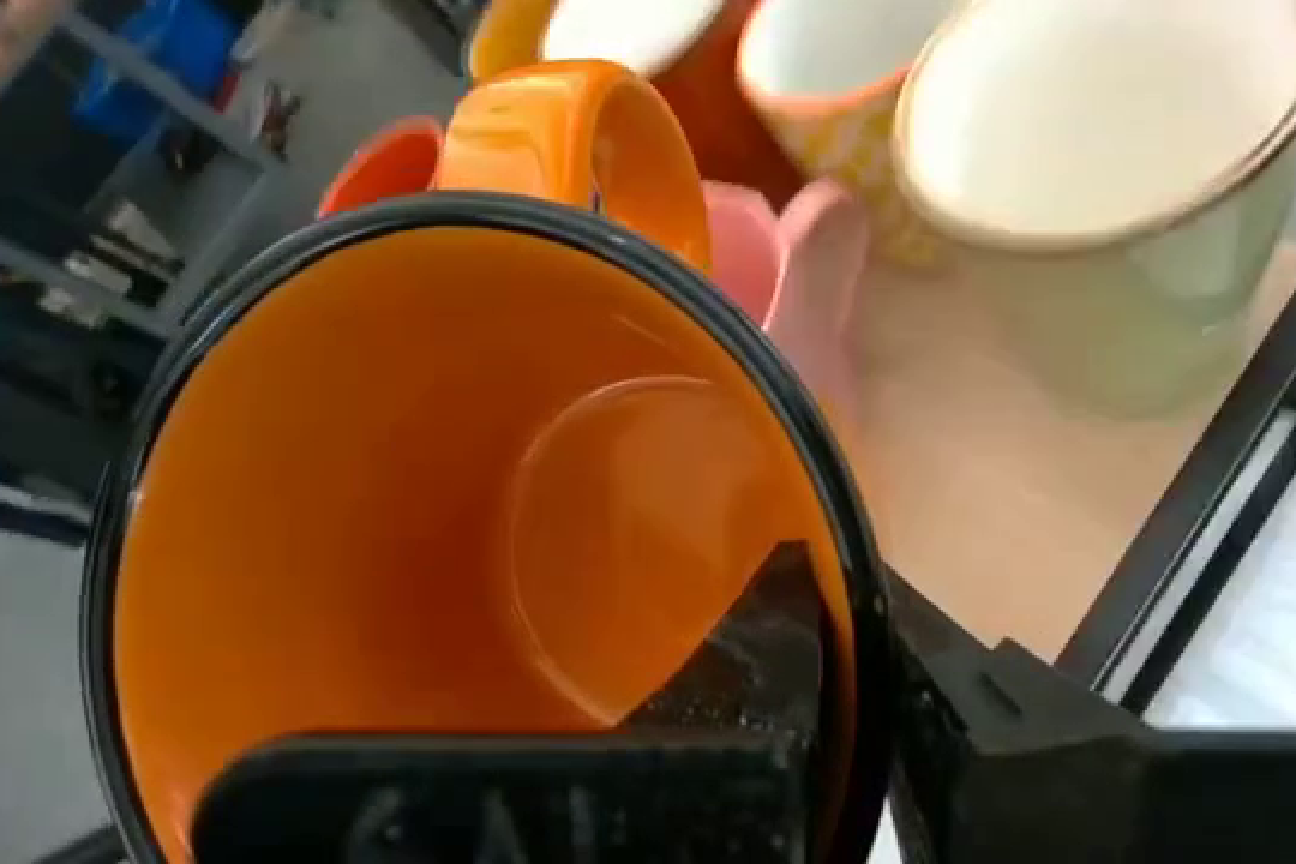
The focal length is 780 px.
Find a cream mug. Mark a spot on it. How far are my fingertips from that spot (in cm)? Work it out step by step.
Where the fingertips would meet: at (821, 569), depth ≈ 10.9 cm
Cream mug: at (1102, 116), depth ≈ 18.0 cm
Ahead = object depth − fingertip depth = 18.0 − 10.9 = 7.1 cm
Right of the fingertips ≈ 7.3 cm
Down from the fingertips ≈ -9.3 cm
Straight-line distance = √(ahead² + right² + down²) = √(7.1² + 7.3² + (-9.3)²) = 13.8 cm
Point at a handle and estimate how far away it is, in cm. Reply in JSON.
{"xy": [562, 130], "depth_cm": 12.2}
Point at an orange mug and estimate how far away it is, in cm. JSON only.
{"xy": [478, 464], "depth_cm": 14.8}
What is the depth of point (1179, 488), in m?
0.222
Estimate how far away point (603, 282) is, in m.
0.101
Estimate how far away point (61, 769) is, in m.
2.244
